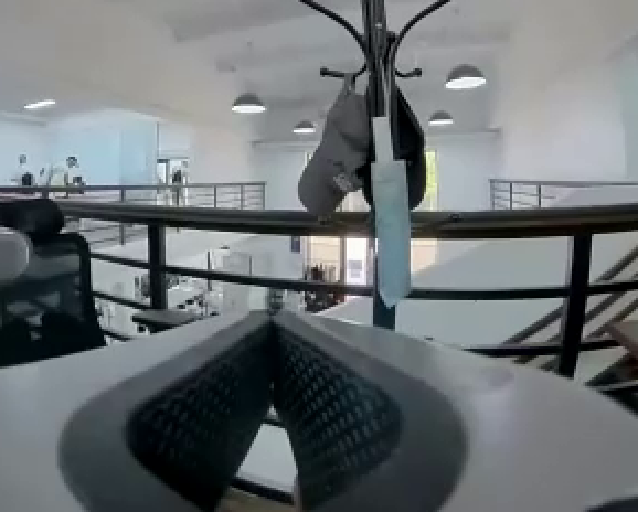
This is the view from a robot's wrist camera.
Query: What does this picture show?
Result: It shows a bright indoor space seen from an upper level, with a coat stand by a dark railing and the gripper's textured fingers in the foreground.
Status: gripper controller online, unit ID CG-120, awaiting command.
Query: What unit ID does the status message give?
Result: CG-120
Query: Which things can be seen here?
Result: A coat stand with a grey cap on it, dark railings, a chair, hanging lamps, people in the background and gripper fingers.
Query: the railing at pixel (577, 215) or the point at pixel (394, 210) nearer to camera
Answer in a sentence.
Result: Of the railing at pixel (577, 215) and the point at pixel (394, 210), the one in front from the camera's view is the point at pixel (394, 210).
